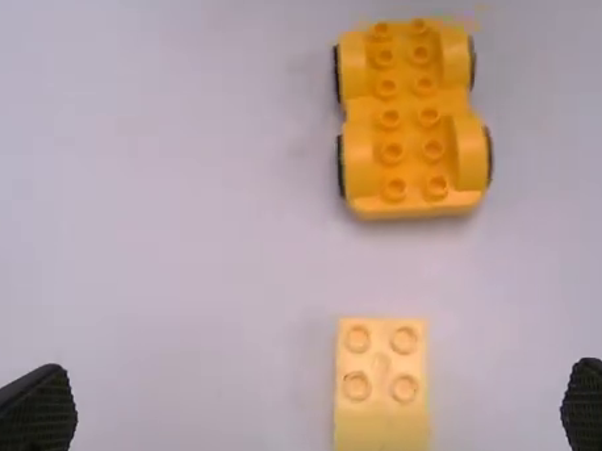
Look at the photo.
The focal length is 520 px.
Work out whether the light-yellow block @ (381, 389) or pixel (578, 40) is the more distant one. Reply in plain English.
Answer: Of the light-yellow block @ (381, 389) and pixel (578, 40), the one farther from the camera is pixel (578, 40).
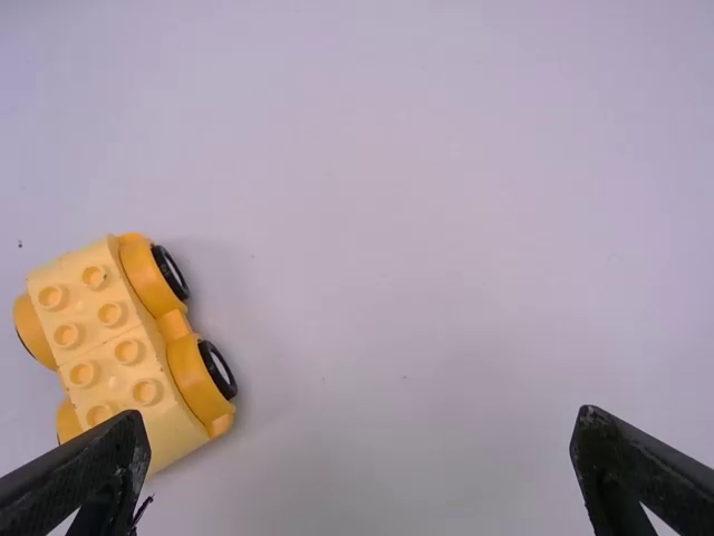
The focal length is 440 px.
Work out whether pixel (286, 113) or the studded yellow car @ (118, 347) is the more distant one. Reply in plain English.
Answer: Of pixel (286, 113) and the studded yellow car @ (118, 347), the one farther from the camera is pixel (286, 113).
